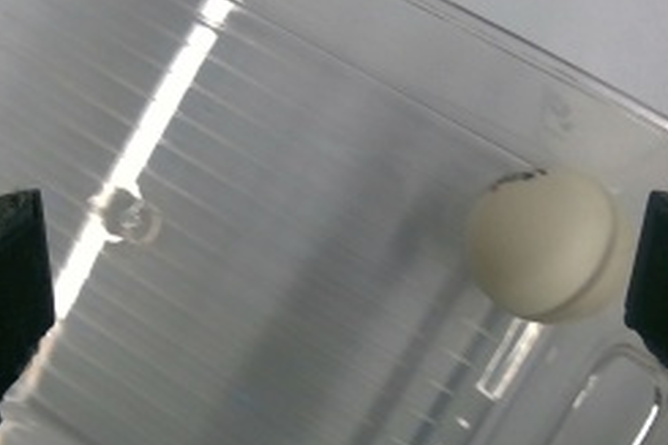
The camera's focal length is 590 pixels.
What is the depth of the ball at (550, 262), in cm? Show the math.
Real size: about 3.7 cm
Opposite edges: (550, 170), (550, 323)
Apparent size = 323 - 170 = 153 px
Depth = focal length * real size / apparent size = 590 * 3.7 / 153 = 14.3 cm
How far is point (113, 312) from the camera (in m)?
0.195
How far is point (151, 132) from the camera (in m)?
0.193
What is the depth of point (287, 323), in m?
0.187
